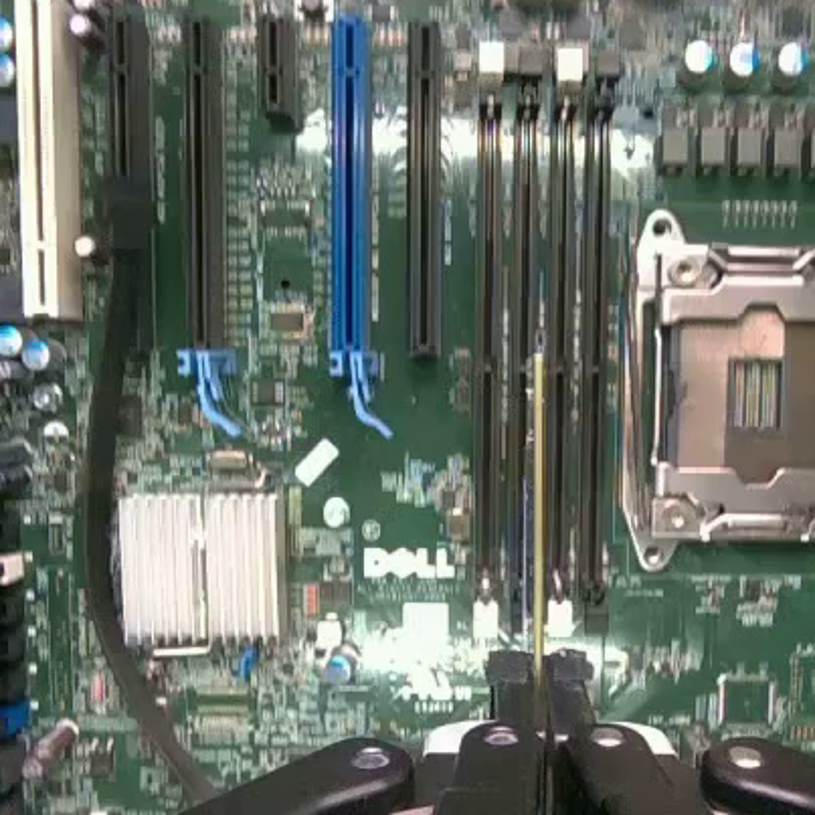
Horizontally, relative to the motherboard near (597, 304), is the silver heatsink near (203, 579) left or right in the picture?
left
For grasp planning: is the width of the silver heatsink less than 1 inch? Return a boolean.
false
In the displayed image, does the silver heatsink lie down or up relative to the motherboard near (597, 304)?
down
